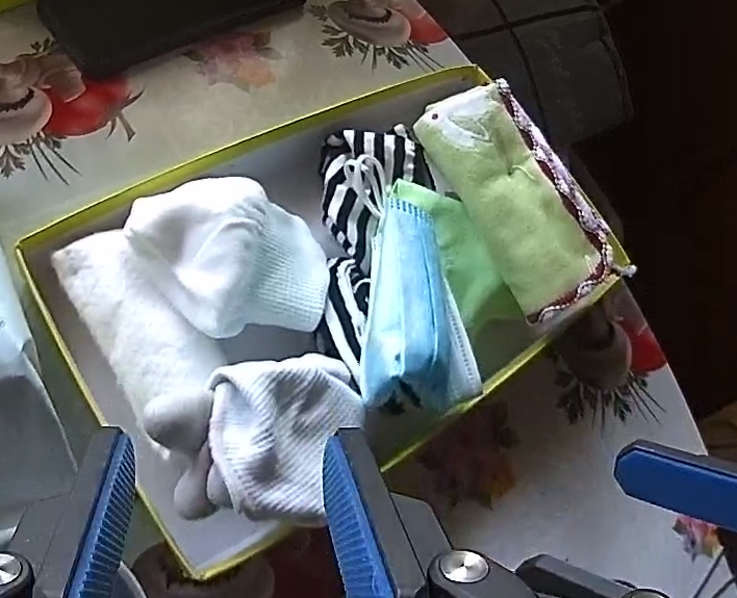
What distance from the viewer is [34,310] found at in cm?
22.5

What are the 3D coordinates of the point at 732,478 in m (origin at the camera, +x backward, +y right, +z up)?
(-0.160, 0.109, -0.051)

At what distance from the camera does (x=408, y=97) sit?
1.154 ft

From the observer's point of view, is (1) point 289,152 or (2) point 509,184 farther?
(1) point 289,152

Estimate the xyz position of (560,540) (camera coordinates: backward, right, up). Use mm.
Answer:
(-304, 104, -122)

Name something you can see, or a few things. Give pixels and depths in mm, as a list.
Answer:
- shallow yellow-green cardboard tray (387, 433): 260 mm

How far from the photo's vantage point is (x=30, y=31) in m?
0.311

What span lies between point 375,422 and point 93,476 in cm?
16.3

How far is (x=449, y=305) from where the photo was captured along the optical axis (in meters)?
0.261

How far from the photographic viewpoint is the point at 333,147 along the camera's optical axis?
0.316m

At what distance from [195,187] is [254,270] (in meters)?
0.043

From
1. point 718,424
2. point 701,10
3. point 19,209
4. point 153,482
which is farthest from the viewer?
point 718,424

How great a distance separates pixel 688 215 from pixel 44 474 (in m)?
1.024

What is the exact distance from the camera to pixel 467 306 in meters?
0.296

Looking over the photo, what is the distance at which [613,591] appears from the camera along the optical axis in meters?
0.133

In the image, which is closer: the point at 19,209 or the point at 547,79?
the point at 19,209

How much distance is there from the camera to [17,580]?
0.069 meters

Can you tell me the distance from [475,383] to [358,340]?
50 mm
